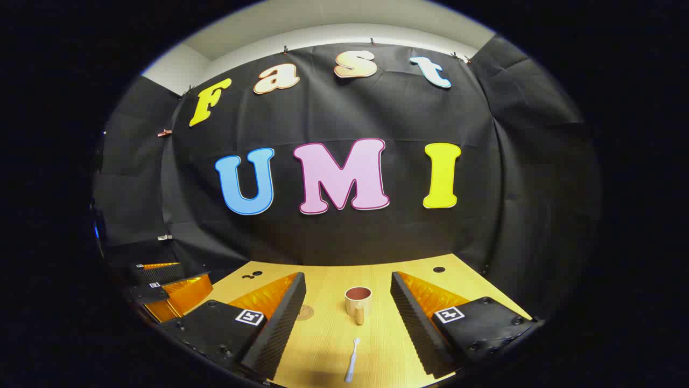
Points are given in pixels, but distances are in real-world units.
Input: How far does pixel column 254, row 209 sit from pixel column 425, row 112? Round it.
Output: about 85cm
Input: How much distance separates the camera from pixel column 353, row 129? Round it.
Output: about 60cm
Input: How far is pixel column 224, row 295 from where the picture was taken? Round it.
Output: about 46cm
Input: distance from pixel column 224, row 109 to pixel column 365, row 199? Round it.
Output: about 80cm
